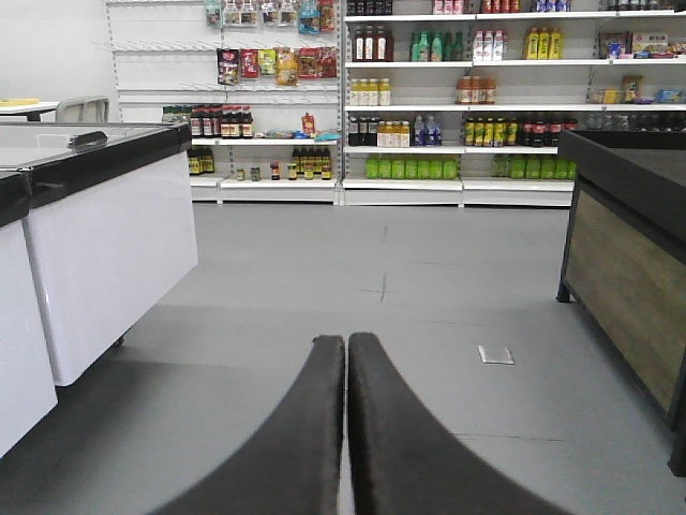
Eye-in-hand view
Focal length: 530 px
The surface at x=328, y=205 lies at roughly 3.95 m from the camera.
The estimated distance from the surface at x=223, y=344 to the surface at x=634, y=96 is 3.38 m.
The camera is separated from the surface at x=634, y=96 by 3.78 m.
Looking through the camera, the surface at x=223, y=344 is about 2.04 m away.
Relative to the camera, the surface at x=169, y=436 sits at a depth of 1.55 m.
